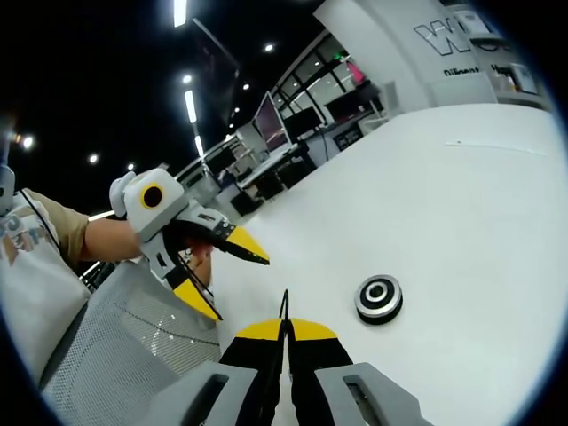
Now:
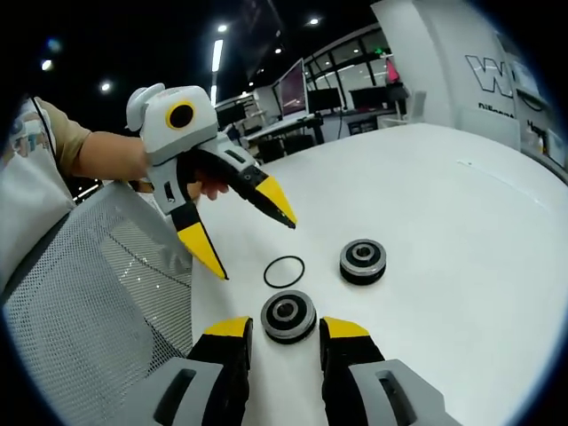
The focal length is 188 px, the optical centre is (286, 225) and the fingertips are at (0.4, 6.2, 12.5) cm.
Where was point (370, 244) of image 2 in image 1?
[382, 280]
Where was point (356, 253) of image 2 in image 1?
[369, 295]
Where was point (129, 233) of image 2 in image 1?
[149, 308]
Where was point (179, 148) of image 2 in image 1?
[160, 223]
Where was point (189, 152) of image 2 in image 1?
[170, 224]
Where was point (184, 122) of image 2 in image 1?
[156, 201]
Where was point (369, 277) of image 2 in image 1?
[388, 315]
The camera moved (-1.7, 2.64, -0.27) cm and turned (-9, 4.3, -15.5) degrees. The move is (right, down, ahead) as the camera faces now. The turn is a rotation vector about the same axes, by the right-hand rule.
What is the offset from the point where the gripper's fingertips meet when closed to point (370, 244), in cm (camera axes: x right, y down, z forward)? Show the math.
In image 1: (382, 280)
Lens distortion: too large to triangulate
Depth: about 16.1 cm
Right of the camera: about 7.8 cm
Down from the camera: about 1.8 cm
From the fingertips = (right, down, depth) - fingertips = (7.8, 1.8, 16.1) - (0.4, 6.2, 12.5) = (7.4, -4.4, 3.6) cm
Between the fingers? no
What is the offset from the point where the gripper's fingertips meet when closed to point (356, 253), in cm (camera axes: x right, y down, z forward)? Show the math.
In image 1: (369, 295)
Lens distortion: too large to triangulate
Depth: about 15.4 cm
Right of the camera: about 6.1 cm
Down from the camera: about 2.4 cm
From the fingertips = (right, down, depth) - fingertips = (6.1, 2.4, 15.4) - (0.4, 6.2, 12.5) = (5.7, -3.8, 2.9) cm
Between the fingers? no
